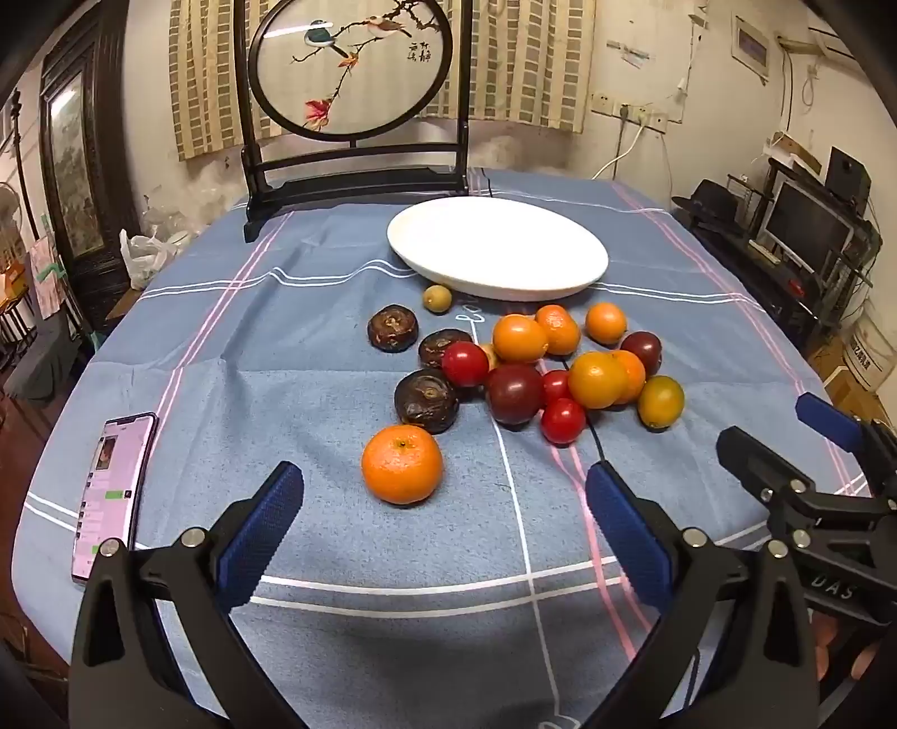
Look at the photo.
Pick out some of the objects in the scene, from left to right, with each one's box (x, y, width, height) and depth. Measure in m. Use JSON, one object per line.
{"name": "dried shiitake mushroom", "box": [367, 304, 52, 49], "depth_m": 0.273}
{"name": "white oval plate", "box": [387, 196, 222, 106], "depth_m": 0.401}
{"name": "dried shiitake mushroom", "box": [394, 368, 65, 67], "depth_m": 0.220}
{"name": "dried shiitake mushroom", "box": [418, 329, 55, 39], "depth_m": 0.258}
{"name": "red cherry tomato", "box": [441, 341, 48, 46], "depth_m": 0.222}
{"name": "red cherry tomato", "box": [540, 398, 46, 47], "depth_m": 0.208}
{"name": "red cherry tomato", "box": [542, 369, 30, 35], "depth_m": 0.230}

